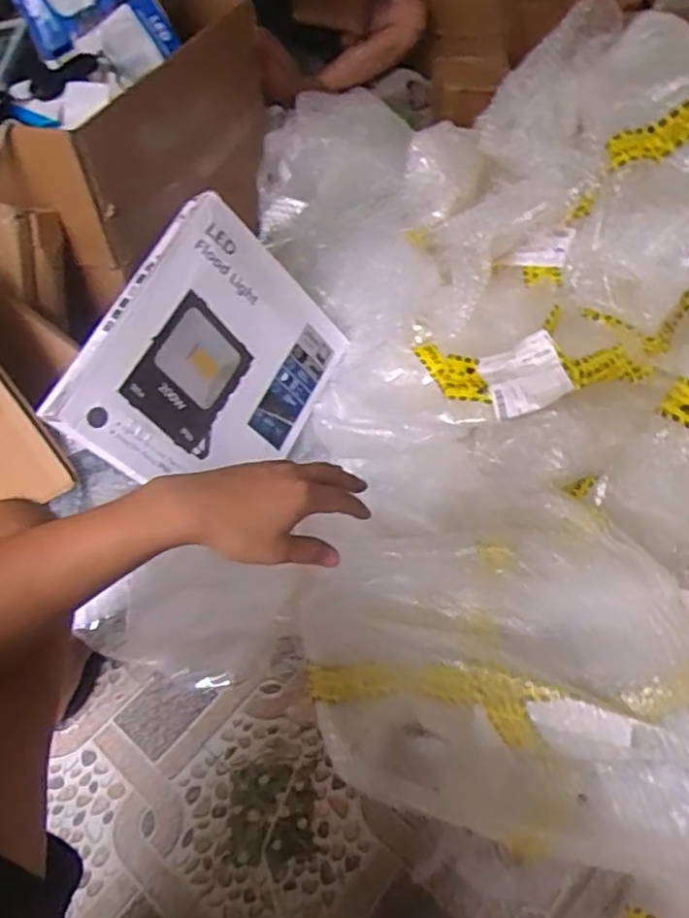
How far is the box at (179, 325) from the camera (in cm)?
94.1
